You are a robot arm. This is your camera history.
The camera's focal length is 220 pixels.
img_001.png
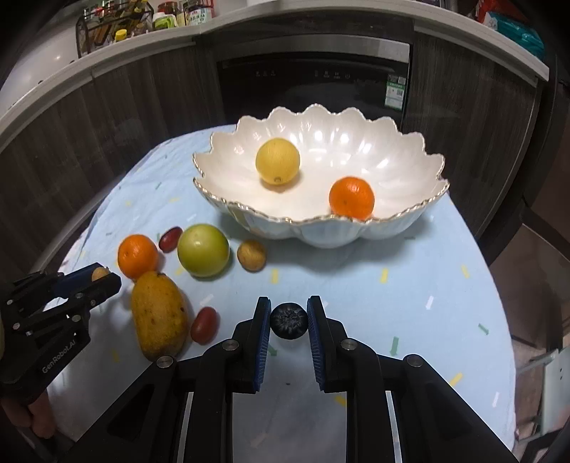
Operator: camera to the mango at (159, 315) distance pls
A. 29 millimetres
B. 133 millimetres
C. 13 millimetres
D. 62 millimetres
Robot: B. 133 millimetres
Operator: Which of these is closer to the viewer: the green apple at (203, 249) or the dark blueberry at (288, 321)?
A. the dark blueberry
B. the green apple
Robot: A. the dark blueberry
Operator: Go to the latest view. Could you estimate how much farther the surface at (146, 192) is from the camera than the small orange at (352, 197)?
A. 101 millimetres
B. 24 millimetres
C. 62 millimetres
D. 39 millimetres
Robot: A. 101 millimetres
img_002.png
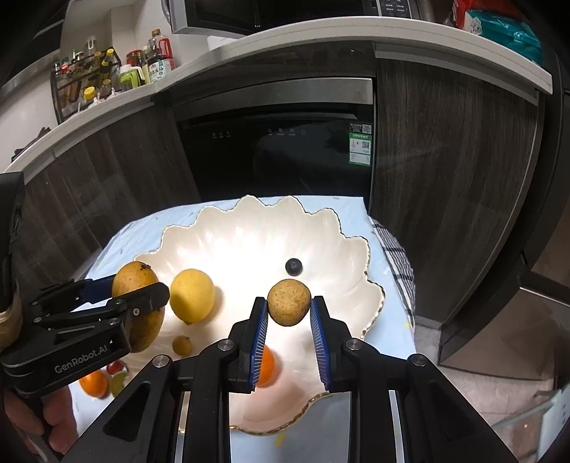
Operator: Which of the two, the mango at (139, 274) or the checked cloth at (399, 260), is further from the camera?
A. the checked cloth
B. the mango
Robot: A. the checked cloth
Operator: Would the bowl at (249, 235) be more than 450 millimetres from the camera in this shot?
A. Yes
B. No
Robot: B. No
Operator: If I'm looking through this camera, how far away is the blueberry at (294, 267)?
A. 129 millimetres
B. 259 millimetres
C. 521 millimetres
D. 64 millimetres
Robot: B. 259 millimetres
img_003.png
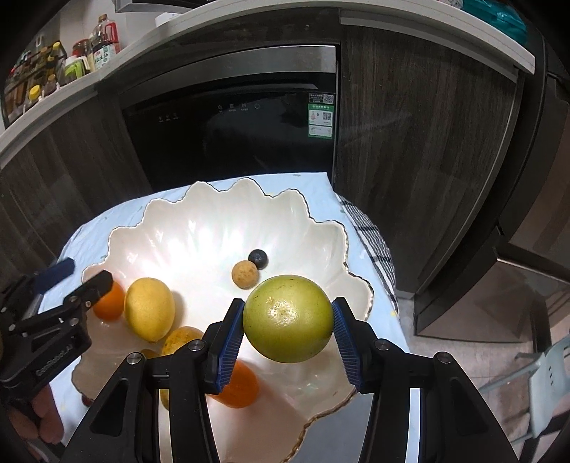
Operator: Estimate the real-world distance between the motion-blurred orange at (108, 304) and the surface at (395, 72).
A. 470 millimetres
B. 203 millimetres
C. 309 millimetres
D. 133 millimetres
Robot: A. 470 millimetres
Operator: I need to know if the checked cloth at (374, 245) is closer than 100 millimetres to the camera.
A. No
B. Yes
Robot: A. No
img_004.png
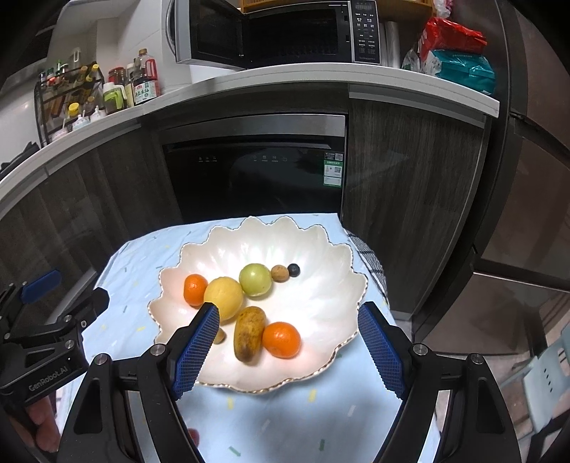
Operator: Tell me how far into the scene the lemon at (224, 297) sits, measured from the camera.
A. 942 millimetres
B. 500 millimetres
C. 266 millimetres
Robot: C. 266 millimetres
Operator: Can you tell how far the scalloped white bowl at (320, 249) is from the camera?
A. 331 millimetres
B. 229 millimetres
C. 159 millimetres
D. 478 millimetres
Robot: A. 331 millimetres
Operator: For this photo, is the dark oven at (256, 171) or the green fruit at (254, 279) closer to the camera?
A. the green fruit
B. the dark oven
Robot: A. the green fruit
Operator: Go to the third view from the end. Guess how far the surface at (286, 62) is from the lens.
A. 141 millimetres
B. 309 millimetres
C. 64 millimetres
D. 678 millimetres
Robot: B. 309 millimetres
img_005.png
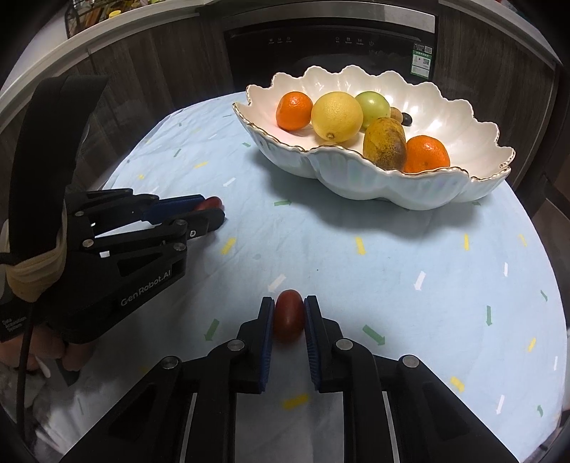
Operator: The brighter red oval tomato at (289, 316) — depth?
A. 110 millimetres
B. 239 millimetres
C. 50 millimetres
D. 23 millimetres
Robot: A. 110 millimetres
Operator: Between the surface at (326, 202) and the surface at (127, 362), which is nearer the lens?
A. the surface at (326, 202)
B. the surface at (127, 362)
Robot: B. the surface at (127, 362)
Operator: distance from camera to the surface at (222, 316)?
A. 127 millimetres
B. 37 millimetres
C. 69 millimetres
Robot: A. 127 millimetres
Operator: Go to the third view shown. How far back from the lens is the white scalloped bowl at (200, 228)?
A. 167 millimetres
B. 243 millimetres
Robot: B. 243 millimetres
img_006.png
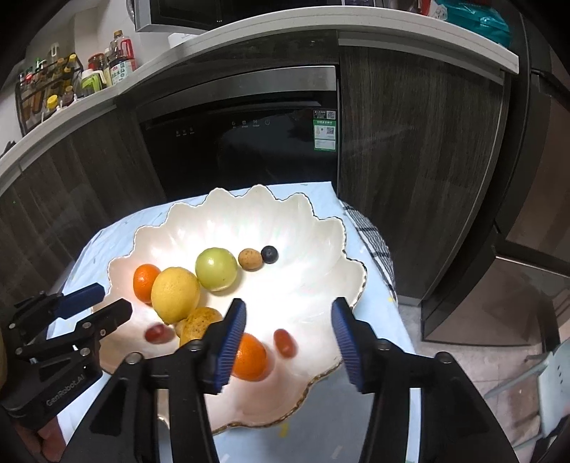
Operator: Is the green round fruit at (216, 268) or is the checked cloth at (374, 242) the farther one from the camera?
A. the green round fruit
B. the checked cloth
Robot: B. the checked cloth
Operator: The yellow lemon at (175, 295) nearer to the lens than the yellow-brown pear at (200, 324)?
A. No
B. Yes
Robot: A. No
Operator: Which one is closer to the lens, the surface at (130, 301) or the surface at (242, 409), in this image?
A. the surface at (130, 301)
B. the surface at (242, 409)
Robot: B. the surface at (242, 409)
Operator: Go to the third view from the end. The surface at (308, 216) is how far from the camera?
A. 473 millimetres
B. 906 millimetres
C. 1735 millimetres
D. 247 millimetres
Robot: A. 473 millimetres
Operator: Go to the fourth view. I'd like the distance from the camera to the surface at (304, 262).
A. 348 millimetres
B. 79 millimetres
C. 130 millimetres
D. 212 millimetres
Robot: A. 348 millimetres
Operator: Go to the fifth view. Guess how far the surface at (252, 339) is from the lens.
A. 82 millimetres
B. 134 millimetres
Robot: A. 82 millimetres
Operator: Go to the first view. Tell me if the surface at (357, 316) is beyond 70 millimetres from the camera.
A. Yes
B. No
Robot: A. Yes
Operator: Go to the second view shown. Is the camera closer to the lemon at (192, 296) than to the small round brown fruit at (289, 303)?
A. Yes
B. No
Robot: B. No
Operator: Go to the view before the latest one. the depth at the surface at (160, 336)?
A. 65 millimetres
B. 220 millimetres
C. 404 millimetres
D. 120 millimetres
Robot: D. 120 millimetres
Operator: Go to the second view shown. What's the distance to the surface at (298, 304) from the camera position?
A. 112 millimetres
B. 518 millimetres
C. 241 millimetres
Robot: A. 112 millimetres
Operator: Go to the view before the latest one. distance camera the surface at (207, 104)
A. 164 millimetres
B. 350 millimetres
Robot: B. 350 millimetres
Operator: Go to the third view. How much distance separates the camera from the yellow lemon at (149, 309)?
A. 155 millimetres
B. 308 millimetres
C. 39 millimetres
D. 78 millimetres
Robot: A. 155 millimetres
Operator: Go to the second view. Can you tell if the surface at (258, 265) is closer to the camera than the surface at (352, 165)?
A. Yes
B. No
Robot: A. Yes
